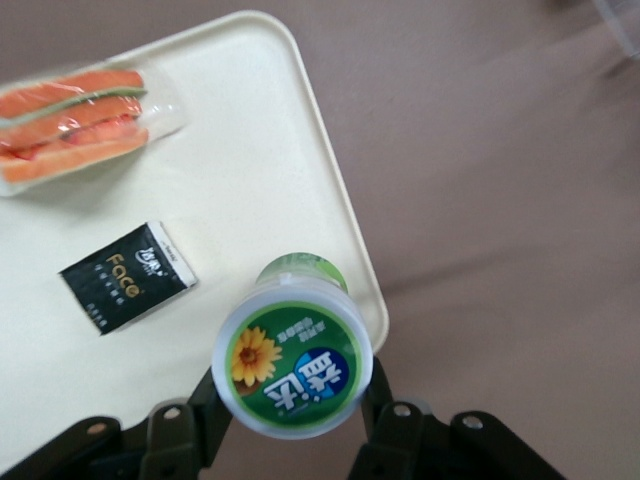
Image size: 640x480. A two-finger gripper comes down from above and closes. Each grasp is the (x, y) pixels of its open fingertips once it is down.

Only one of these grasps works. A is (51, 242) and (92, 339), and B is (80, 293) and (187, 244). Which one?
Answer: B

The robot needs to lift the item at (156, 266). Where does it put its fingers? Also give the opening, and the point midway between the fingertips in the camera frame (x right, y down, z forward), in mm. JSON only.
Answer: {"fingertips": [[109, 236], [158, 312]], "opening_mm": 66, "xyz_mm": [-141, 26, 285]}

